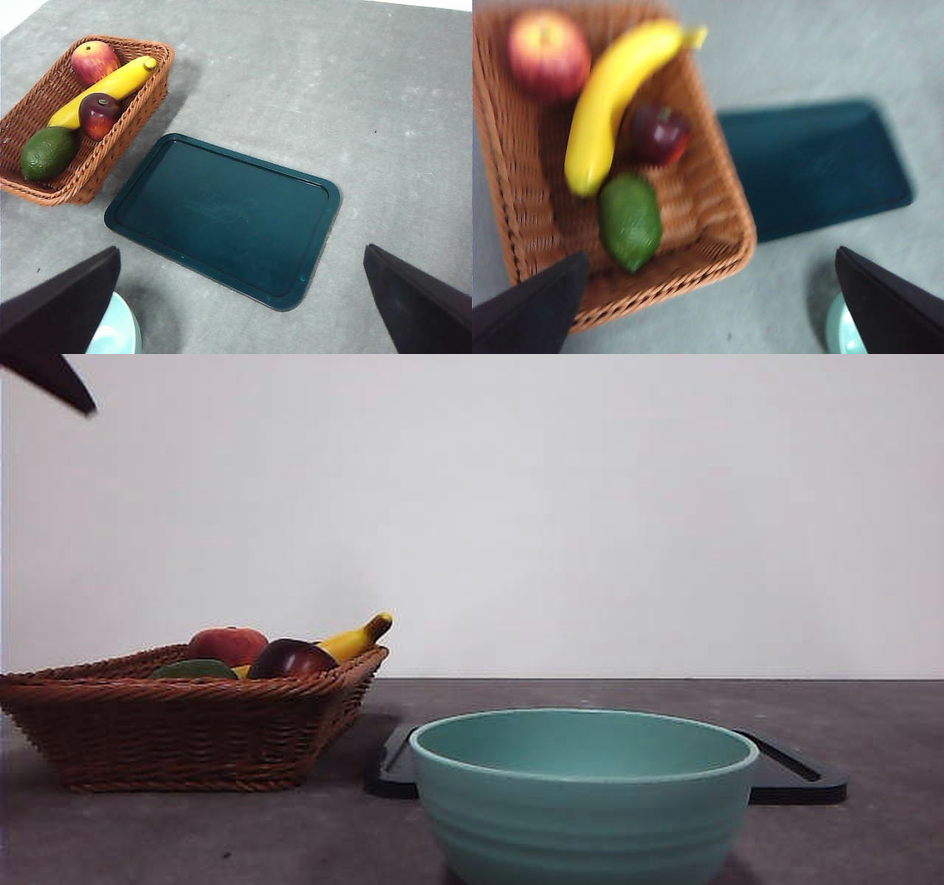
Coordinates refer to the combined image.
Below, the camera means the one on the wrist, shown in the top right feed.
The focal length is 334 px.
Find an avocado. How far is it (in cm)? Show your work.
Location: (629, 219)
Opposite edges: (624, 173), (635, 272)
Size in the image = √((635 − 624)² + (272 − 173)²) = 100 px
Actual size ≈ 8.5 cm
Depth = focal length × actual size / size in the image = 334 × 8.5 / 100 = 28.4 cm
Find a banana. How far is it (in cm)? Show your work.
Location: (613, 88)
Opposite edges: (565, 170), (672, 20)
Size in the image = √((672 − 565)² + (170 − 20)²) = 184 px
Actual size ≈ 18.7 cm
Depth = focal length × actual size / size in the image = 334 × 18.7 / 184 = 33.9 cm
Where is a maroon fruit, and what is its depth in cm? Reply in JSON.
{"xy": [657, 132], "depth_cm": 30.2}
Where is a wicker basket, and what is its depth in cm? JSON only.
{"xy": [715, 221], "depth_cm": 33.1}
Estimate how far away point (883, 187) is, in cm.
45.1
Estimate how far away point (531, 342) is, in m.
0.090
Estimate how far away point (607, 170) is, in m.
0.318
